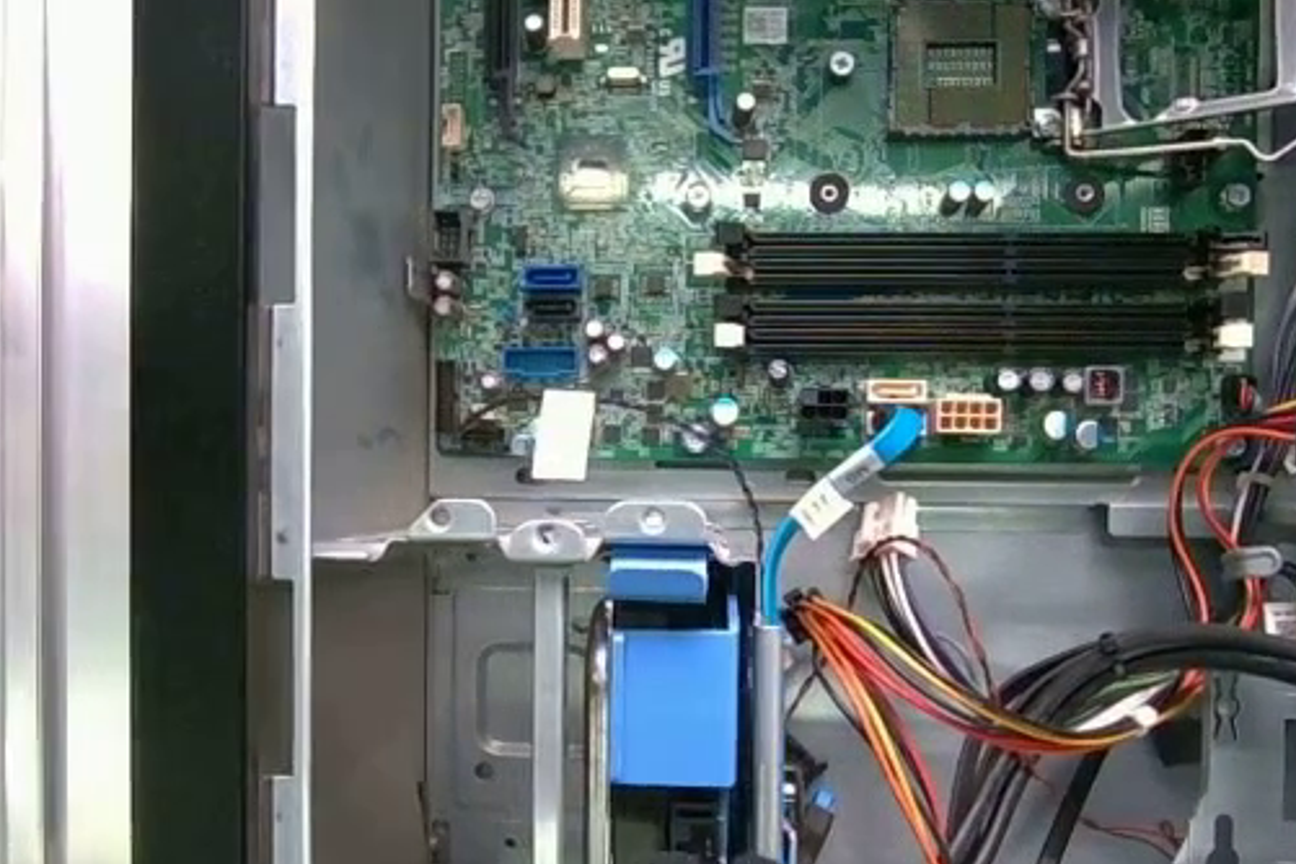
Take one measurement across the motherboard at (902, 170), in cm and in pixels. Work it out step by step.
Physical span: about 24.2 cm
Edge pixels: (435, 170), (1255, 170)
Span in the image = 1255 - 435 = 820 px
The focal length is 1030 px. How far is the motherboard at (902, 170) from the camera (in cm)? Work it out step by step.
Distance = focal length * physical span / span in the image = 1030 * 24.2 / 820 = 30.4 cm
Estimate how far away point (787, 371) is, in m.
0.297
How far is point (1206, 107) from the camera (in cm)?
28.0
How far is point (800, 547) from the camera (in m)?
0.316
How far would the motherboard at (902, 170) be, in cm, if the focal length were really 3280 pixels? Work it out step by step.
Distance = focal length * physical span / span in the image = 3280 * 24.2 / 820 = 96.8 cm
